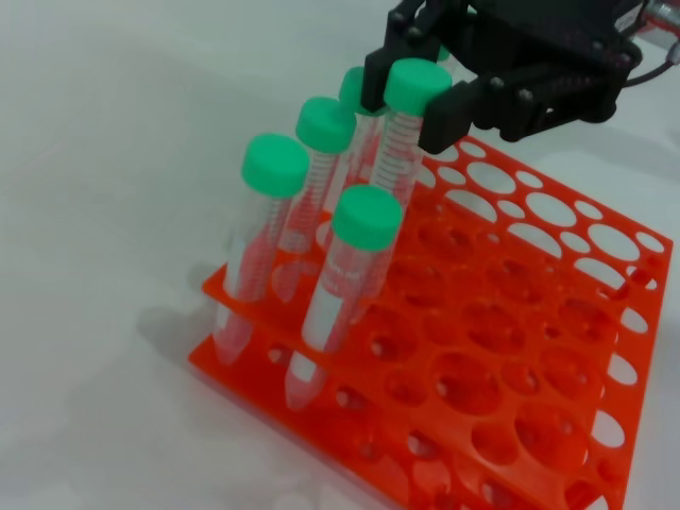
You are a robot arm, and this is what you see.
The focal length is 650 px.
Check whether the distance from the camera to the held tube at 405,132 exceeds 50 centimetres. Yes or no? No
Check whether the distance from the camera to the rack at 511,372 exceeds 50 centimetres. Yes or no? No
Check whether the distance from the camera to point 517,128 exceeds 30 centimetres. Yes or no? No
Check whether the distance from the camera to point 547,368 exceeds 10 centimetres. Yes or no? Yes
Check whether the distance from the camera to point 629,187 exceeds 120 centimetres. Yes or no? No
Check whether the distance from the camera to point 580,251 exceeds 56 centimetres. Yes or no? No
